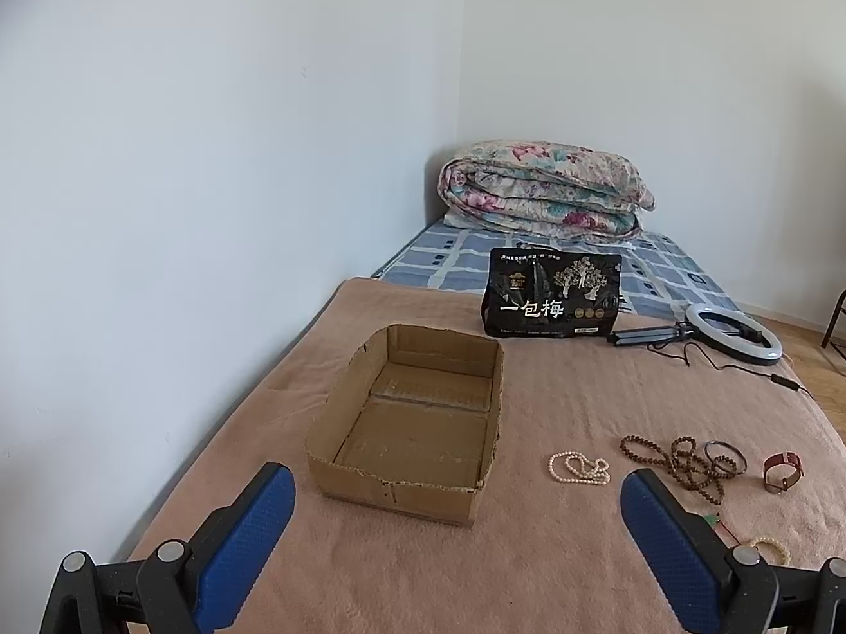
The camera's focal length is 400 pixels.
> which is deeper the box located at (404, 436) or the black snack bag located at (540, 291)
The black snack bag lies farther out.
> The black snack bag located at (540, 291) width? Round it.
About 6in.
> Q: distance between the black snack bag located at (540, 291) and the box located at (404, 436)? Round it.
The distance is about 13in.
